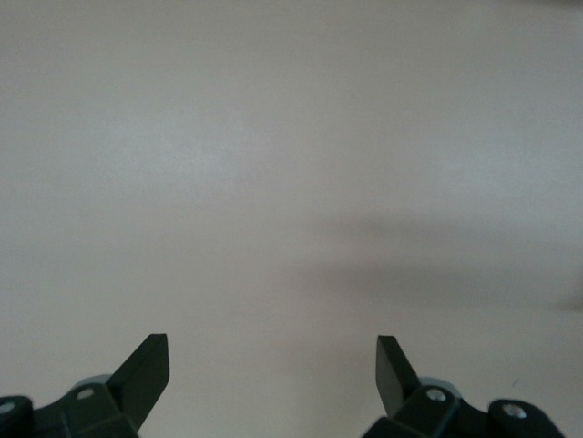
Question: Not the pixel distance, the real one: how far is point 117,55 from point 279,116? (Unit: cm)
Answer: 28.9

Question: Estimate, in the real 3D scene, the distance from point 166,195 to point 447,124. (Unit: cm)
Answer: 50.0

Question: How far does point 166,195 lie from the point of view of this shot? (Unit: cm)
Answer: 61.4

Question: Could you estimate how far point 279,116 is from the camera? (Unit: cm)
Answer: 59.9

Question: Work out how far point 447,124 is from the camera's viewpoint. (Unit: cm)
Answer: 60.0

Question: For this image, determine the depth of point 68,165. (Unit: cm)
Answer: 60.8

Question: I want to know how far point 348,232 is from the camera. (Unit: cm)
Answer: 62.1

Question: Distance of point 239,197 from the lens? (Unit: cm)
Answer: 61.4

